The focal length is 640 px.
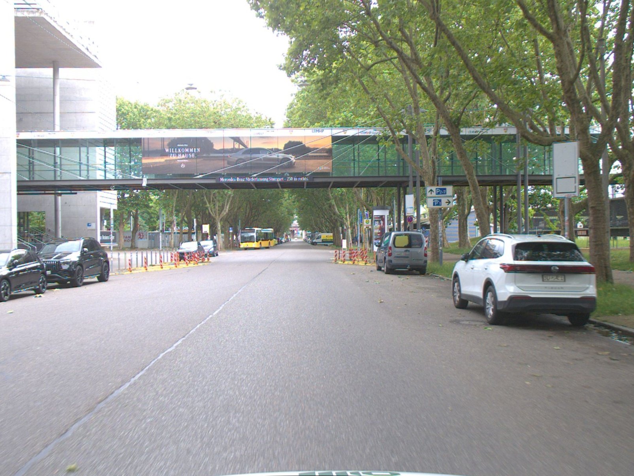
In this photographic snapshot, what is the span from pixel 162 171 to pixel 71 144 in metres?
8.08

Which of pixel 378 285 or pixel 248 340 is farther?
pixel 378 285

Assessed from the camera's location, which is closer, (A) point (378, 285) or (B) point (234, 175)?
(A) point (378, 285)

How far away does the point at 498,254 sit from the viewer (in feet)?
38.3

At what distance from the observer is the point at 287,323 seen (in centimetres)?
1159

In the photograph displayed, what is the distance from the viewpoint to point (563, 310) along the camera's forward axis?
36.8ft

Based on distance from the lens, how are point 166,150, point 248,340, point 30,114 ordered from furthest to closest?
point 30,114, point 166,150, point 248,340

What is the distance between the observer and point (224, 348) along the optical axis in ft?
29.6

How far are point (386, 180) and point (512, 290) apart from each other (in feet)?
95.4

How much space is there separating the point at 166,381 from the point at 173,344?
2721 mm

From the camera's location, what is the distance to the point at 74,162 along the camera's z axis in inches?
1560

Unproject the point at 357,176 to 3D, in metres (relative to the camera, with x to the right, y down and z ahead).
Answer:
(2.54, -3.67, 39.92)

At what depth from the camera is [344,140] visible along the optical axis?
1584 inches

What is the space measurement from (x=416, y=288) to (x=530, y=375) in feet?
41.4

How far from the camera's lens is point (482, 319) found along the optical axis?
12.6 metres

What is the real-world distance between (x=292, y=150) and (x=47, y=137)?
15359 mm

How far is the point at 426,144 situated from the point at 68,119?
96.3ft

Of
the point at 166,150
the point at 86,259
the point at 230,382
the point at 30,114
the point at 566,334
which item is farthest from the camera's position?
the point at 30,114

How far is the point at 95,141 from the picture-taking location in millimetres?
43119

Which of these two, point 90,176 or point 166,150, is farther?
point 90,176

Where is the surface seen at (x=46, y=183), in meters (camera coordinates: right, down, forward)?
(-16.73, -3.21, 39.53)

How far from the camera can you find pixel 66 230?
160ft

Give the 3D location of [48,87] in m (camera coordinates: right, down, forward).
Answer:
(-20.53, -10.94, 48.84)
